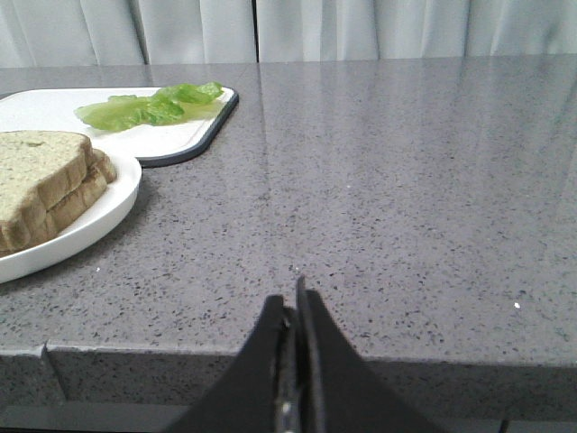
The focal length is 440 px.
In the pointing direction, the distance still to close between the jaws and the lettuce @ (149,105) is 37.9 centimetres.
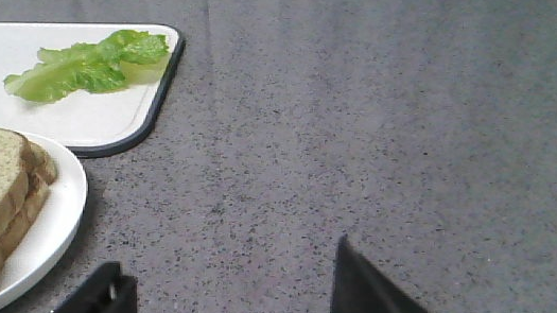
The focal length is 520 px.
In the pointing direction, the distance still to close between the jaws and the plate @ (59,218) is 20.8 centimetres.
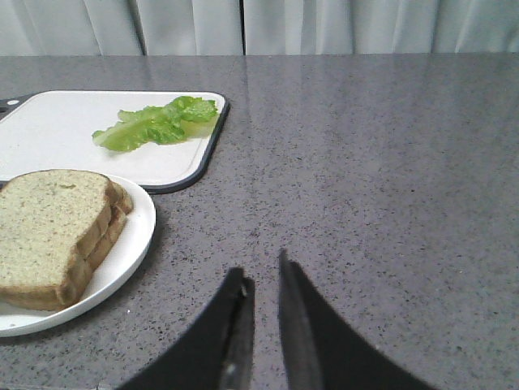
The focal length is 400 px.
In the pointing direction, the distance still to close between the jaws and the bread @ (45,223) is 19.0 centimetres.
